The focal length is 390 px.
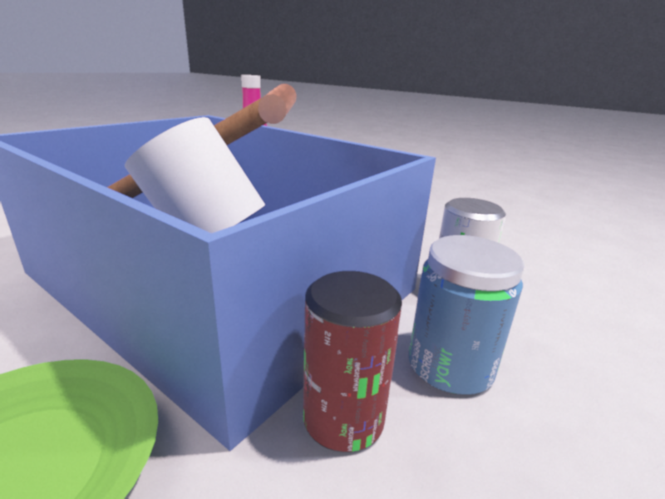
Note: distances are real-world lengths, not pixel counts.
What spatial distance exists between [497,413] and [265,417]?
19.4 centimetres

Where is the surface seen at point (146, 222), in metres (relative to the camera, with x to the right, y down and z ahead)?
(-0.119, -0.017, 0.251)

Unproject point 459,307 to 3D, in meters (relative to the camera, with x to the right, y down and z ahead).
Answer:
(0.099, 0.045, 0.307)

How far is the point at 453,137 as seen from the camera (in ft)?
5.118

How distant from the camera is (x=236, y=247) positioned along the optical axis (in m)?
0.232

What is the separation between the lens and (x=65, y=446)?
0.282m

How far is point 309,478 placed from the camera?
27.3cm

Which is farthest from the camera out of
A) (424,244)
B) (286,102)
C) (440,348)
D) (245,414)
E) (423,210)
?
(424,244)

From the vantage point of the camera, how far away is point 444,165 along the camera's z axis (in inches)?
44.57

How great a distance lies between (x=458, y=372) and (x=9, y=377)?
0.369 meters

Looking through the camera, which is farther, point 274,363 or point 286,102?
point 286,102

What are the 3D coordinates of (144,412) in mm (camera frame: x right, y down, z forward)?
(-142, 123, 295)

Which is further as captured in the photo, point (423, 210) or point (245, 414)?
point (423, 210)

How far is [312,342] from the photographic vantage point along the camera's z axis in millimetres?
260

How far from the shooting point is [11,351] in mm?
372

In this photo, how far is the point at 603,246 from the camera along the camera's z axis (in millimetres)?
656

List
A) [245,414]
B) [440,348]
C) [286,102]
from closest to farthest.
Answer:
[245,414]
[440,348]
[286,102]

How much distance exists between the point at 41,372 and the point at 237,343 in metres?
0.196

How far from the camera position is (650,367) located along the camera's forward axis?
0.392 m

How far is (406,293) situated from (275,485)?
27.6cm

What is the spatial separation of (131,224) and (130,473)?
0.161 metres

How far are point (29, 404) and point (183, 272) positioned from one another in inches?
7.66
